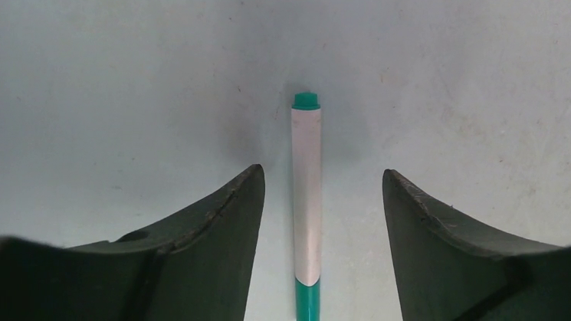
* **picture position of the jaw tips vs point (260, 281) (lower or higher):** Higher.
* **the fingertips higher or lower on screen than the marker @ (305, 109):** Lower.
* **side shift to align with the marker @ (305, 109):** Left: 0.7 cm.
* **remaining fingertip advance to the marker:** 2.1 cm.
